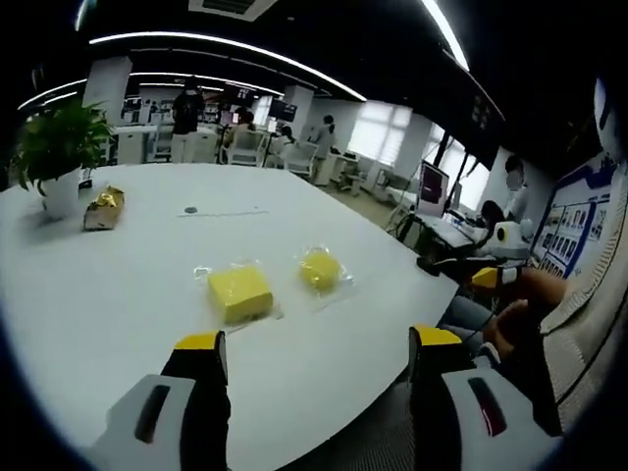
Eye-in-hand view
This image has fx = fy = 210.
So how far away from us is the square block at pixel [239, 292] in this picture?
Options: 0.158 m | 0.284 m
0.284 m
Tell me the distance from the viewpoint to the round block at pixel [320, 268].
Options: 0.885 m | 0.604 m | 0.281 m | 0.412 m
0.412 m
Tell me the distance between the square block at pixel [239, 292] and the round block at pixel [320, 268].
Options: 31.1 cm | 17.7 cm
17.7 cm
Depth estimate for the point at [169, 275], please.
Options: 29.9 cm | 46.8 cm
29.9 cm
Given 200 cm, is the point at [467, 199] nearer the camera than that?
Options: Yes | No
No
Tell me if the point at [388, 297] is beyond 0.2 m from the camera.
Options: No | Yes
Yes
